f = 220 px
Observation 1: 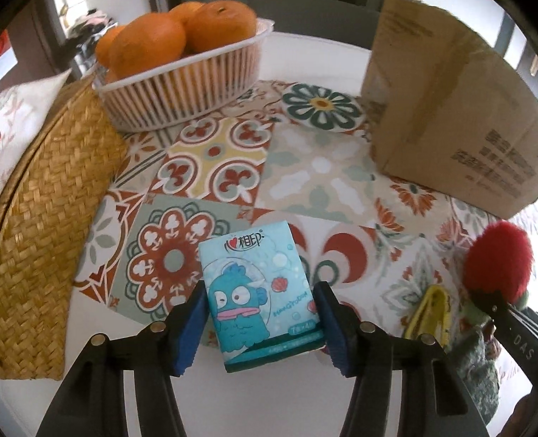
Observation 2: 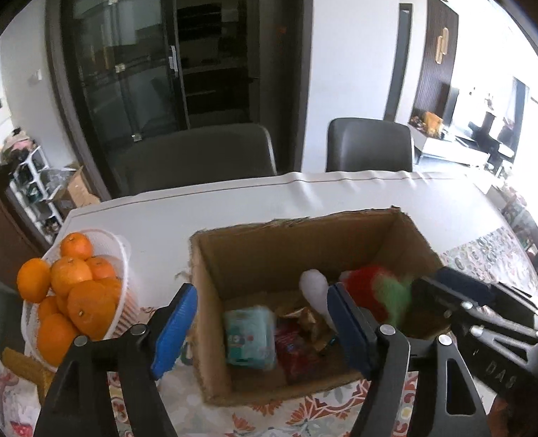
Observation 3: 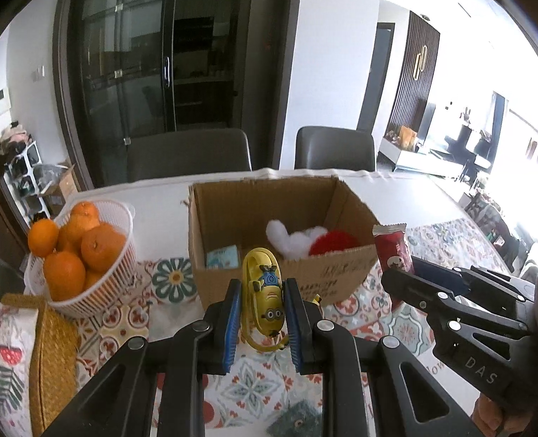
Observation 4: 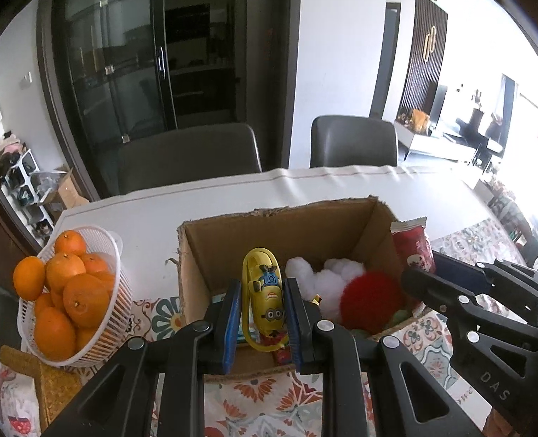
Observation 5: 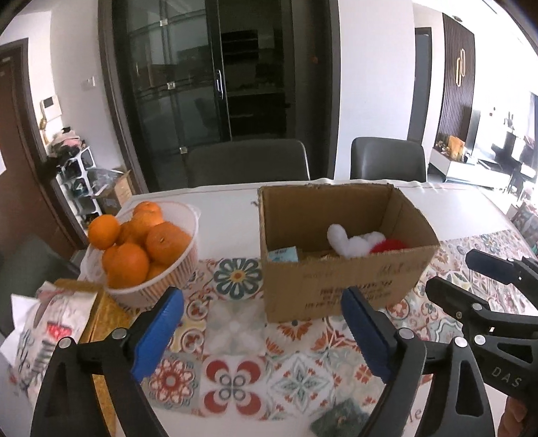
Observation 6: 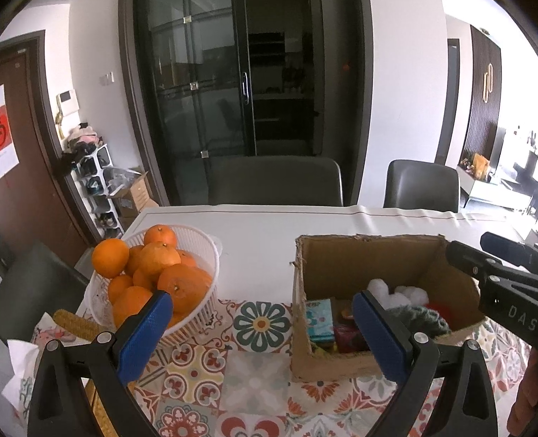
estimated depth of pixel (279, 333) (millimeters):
308
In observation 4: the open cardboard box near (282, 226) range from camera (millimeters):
237
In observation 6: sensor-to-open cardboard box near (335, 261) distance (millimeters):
281
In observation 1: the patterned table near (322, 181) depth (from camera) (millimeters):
169
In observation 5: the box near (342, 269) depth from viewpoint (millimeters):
223
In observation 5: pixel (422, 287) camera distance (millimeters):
330
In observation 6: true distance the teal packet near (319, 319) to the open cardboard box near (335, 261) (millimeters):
86
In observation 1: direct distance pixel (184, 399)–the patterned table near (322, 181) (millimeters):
188
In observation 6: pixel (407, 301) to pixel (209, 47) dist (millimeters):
1516
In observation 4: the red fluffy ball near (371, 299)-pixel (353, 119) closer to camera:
red fluffy ball near (371, 299)
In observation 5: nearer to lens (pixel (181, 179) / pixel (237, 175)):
pixel (237, 175)
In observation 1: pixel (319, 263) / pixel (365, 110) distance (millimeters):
191
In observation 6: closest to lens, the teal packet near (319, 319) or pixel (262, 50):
teal packet near (319, 319)
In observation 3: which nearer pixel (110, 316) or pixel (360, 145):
pixel (110, 316)
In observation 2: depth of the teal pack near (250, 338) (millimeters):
212
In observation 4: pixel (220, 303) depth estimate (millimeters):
95
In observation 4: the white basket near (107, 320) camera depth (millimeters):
192
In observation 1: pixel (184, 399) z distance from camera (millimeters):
94
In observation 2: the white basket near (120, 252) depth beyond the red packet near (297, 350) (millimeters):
49
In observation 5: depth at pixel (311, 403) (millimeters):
205
